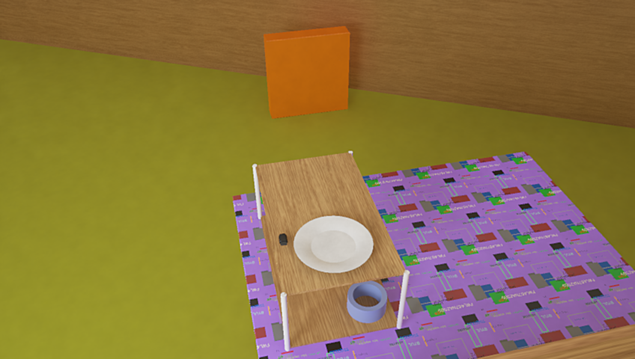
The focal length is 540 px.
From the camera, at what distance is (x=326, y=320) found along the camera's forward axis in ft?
4.596

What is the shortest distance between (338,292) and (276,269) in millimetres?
193

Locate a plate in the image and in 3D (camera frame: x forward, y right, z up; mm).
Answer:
(333, 244), at (1330, 40, -160)

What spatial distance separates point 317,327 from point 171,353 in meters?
1.040

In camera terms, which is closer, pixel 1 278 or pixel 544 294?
pixel 544 294

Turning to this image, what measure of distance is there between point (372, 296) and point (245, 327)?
0.983 m

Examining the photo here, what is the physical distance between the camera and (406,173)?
1.890 m

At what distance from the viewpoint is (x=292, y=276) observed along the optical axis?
4.118 feet

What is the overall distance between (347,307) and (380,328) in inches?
4.02

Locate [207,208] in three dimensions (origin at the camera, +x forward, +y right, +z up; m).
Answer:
(2.868, -0.587, -0.153)

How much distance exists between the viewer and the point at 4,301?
7.850 feet

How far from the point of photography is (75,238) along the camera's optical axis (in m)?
2.701

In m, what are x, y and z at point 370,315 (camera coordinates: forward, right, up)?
(1.374, 0.134, -0.346)

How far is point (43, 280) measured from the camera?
248.5cm

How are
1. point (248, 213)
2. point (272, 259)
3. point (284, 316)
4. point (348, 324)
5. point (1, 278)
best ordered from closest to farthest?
point (284, 316), point (348, 324), point (272, 259), point (248, 213), point (1, 278)

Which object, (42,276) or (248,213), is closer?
(248,213)

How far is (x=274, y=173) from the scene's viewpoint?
155.8cm

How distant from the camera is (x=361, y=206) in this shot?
1.443 m
